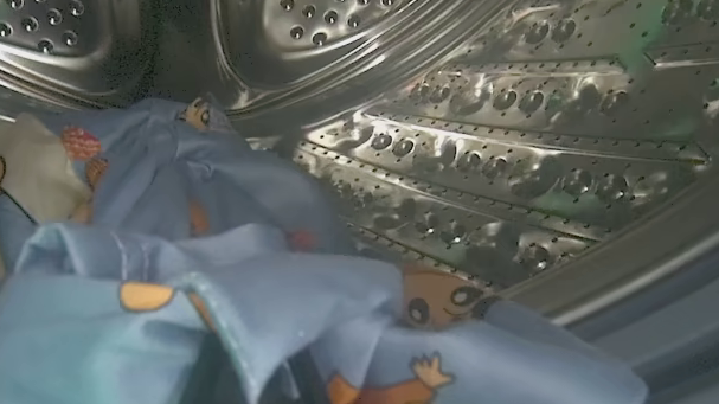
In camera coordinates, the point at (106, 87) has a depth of 382 mm.
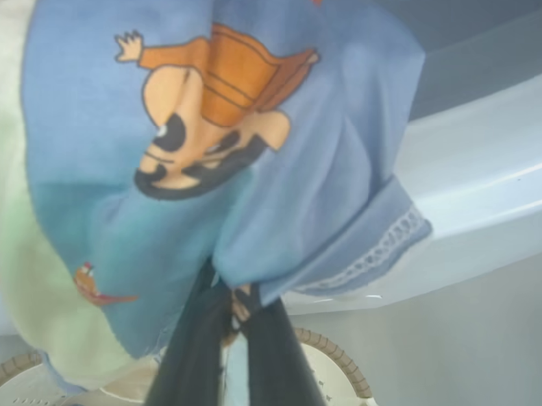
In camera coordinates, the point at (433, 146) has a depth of 154 mm.
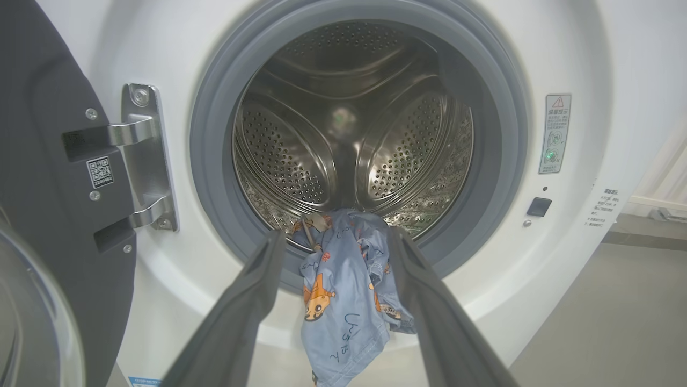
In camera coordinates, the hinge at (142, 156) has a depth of 237 mm.
